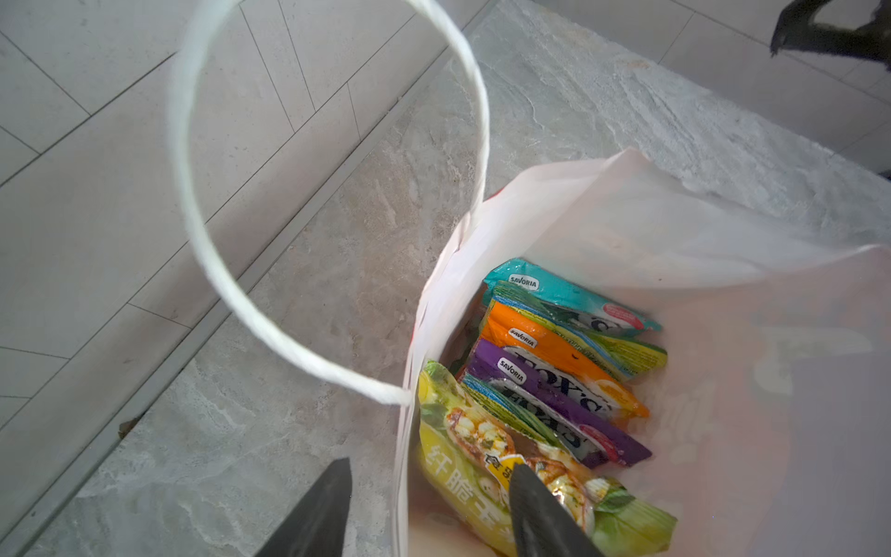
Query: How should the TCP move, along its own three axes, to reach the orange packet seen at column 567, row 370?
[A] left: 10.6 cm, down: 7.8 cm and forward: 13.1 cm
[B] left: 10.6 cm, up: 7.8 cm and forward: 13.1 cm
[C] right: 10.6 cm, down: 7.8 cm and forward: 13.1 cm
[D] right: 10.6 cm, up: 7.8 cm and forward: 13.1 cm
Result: C
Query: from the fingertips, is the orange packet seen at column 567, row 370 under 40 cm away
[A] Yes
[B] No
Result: A
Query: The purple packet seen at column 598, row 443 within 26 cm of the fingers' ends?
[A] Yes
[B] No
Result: A
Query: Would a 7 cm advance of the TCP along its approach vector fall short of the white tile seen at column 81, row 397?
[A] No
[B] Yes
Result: B
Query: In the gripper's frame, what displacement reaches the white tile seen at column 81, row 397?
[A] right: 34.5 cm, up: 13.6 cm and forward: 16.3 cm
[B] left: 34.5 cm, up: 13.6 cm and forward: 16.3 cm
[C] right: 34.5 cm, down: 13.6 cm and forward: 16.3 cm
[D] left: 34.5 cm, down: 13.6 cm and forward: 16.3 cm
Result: D
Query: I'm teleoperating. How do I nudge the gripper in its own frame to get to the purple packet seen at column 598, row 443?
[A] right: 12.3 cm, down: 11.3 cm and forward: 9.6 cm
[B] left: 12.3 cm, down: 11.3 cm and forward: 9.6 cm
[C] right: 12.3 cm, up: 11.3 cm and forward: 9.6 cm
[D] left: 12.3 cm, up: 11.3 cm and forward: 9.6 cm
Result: A
